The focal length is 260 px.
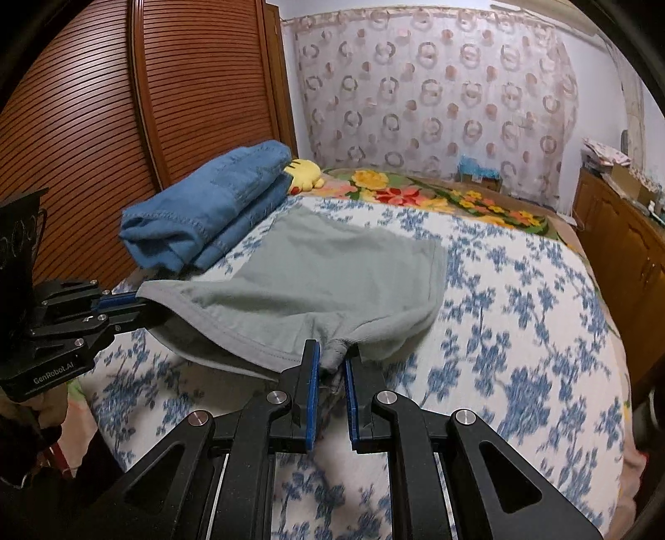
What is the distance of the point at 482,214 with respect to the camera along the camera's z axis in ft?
3.033

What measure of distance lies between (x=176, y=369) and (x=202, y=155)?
91.6 centimetres

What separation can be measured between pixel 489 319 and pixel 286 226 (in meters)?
0.268

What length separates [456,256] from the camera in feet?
0.922

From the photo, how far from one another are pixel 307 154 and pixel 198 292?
7.222ft

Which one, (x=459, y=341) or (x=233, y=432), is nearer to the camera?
(x=233, y=432)

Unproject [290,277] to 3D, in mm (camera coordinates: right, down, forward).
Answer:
(-40, -4, 269)

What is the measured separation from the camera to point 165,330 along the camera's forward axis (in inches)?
6.31

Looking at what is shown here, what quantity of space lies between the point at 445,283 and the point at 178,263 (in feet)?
1.002

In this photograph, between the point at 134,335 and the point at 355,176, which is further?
the point at 355,176

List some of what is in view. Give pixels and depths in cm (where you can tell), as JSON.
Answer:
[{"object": "yellow plush toy", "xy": [305, 173], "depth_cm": 113.0}, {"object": "brown slatted wooden door", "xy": [124, 104]}, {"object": "bright flowered blanket", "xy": [436, 195], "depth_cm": 109.6}]

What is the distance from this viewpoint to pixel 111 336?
0.408 feet

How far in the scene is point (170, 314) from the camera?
16.1cm

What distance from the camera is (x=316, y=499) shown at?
116 mm

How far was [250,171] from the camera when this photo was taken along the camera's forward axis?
1.183ft

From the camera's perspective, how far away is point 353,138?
1830mm

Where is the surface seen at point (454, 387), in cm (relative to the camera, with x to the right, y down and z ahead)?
(9.2, 7.8, 16.4)

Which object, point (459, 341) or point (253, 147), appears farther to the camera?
point (253, 147)
